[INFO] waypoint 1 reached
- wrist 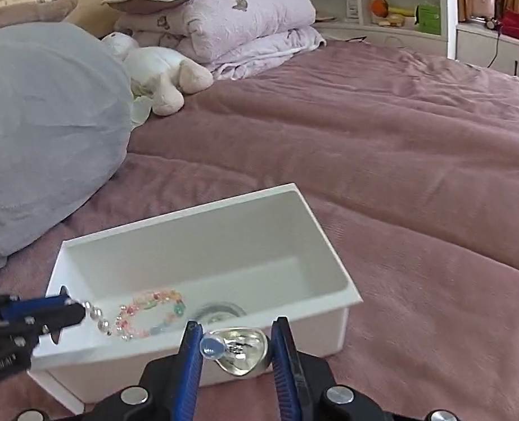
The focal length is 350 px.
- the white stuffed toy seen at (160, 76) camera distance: 33.8 in
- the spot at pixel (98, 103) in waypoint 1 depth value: 20.3 in
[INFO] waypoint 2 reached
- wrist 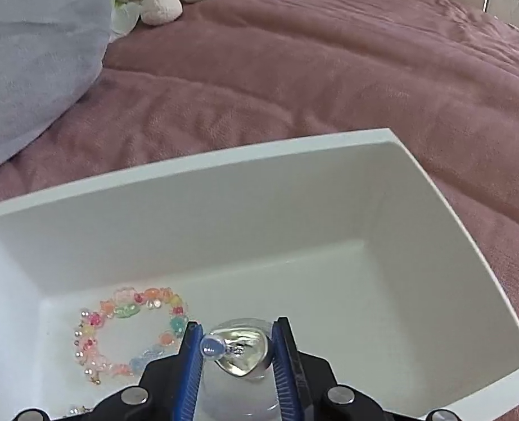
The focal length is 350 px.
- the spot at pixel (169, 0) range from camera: 22.6 in
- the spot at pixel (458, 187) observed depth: 11.3 in
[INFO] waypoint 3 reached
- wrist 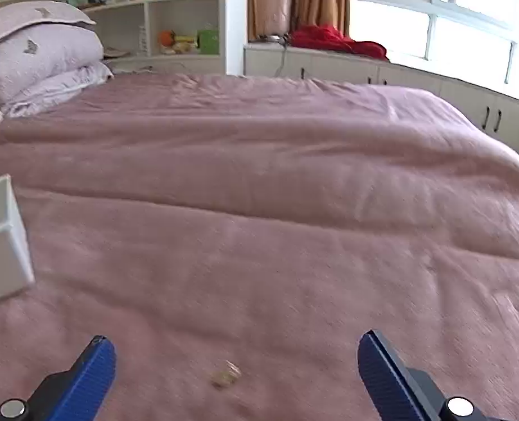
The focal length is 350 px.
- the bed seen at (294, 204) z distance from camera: 19.1 in
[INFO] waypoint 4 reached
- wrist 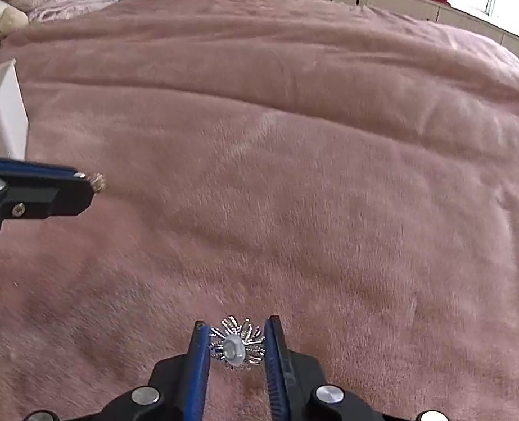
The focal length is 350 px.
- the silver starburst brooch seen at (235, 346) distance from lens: 4.5 in
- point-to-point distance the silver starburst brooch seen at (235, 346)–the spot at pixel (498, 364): 7.0 in
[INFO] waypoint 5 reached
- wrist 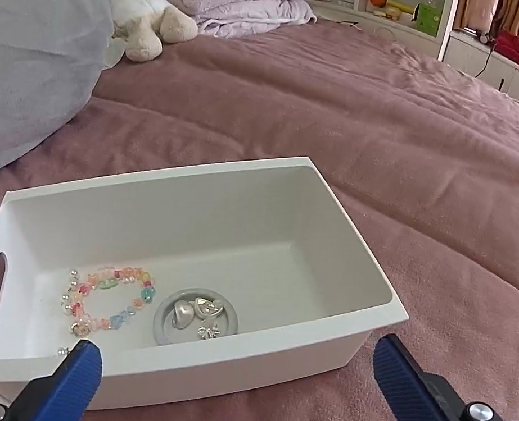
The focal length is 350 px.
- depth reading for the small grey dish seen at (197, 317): 11.4 in
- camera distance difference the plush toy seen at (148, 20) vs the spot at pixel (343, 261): 17.4 in
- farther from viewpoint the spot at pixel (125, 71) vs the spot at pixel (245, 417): the spot at pixel (125, 71)
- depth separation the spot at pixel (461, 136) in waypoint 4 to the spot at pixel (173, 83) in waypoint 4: 2.4 in
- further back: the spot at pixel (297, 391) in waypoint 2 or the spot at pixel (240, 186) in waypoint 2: the spot at pixel (240, 186) in waypoint 2
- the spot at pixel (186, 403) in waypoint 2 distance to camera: 3.0 in
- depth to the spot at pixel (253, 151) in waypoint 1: 24.2 in
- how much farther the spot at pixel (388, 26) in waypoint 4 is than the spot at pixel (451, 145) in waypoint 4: 17.7 in
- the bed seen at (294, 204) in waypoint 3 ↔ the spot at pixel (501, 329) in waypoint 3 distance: 12.6 in
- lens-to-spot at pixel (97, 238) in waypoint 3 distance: 16.6 in
